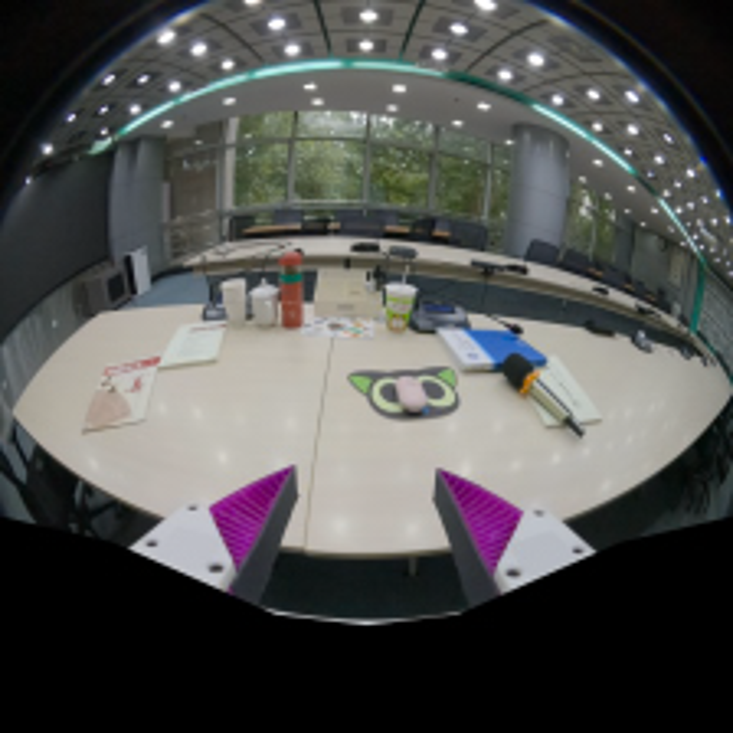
Q: distance from camera to the spot at pixel <574, 184>?
1) 14 feet 2) 8 feet
A: 1) 14 feet
Q: What distance separates the spot at pixel <292, 584> from the camera?
1) 2 feet 2) 3 feet
A: 2) 3 feet
Q: From where the camera is, is the spot at pixel <266, 184> the more distant one compared to the spot at pixel <152, 299>?
1) Yes 2) No
A: 1) Yes
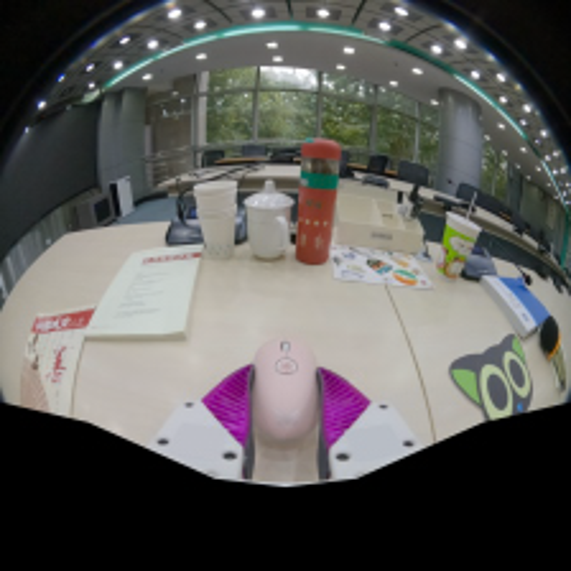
Q: distance from camera to the spot at pixel <312, 113>?
1) 13 feet 2) 5 feet 3) 3 feet 4) 8 feet
A: 1) 13 feet
Q: What distance separates the spot at pixel <151, 161> from the camera?
1) 13 feet 2) 26 feet
A: 1) 13 feet
Q: From where the camera is, is the spot at pixel <151, 404> the more distant one compared to the spot at pixel <268, 212>?
1) Yes 2) No
A: 2) No
